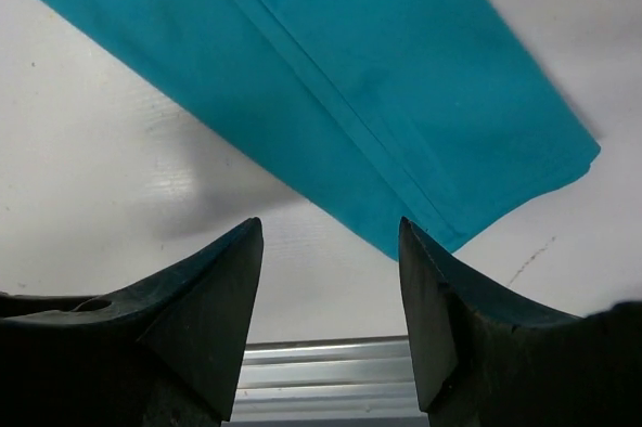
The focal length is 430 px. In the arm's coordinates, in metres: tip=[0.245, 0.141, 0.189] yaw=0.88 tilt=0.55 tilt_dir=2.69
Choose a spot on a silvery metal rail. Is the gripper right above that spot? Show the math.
Silvery metal rail: at (346, 378)
Where the gripper would land: (373, 124)
Gap right in the image: about -0.019 m
Gap up in the image: about -0.245 m
Image right, in the arm's axes = (cos(yaw), sin(yaw)) = (cos(0.88), sin(0.88)) = (0.637, 0.771)
Image up, in the arm's axes = (-sin(yaw), cos(yaw)) = (-0.771, 0.637)
Move = gap right * image right + gap up * image up = -0.019 * (0.637, 0.771) + (-0.245) * (-0.771, 0.637) = (0.177, -0.171) m
Target = tip + move = (0.245, 0.141) + (0.177, -0.171) = (0.422, -0.030) m
Length of the move = sqrt(0.177^2 + (-0.171)^2) = 0.246 m
Lined up (within 0.02 m)? 0.246 >= 0.02, so no
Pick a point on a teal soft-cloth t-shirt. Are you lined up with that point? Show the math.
Teal soft-cloth t-shirt: at (338, 48)
Where the gripper would land: (373, 124)
Gap right in the image: about -0.025 m
Gap up in the image: about 0.054 m
Image right, in the arm's axes = (cos(yaw), sin(yaw)) = (cos(0.88), sin(0.88)) = (0.637, 0.771)
Image up, in the arm's axes = (-sin(yaw), cos(yaw)) = (-0.771, 0.637)
Move = gap right * image right + gap up * image up = -0.025 * (0.637, 0.771) + 0.054 * (-0.771, 0.637) = (-0.058, 0.015) m
Target = tip + move = (0.245, 0.141) + (-0.058, 0.015) = (0.187, 0.156) m
Length of the move = sqrt((-0.058)^2 + 0.015^2) = 0.060 m
Lined up (within 0.02 m)? 0.060 >= 0.02, so no
